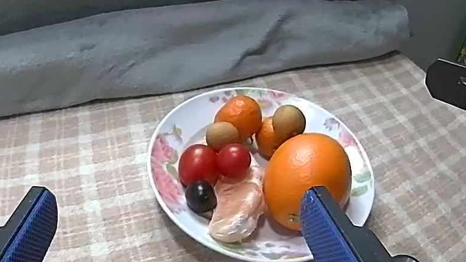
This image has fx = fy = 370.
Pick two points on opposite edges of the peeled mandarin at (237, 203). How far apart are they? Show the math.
Real size ~ 3.4 cm
Opposite edges: (216, 199), (265, 209)
Size in pixels = sqrt((265 - 216)**2 + (209 - 199)**2) = 50 px
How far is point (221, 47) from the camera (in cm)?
40.5
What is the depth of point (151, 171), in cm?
26.3
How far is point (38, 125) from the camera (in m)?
0.346
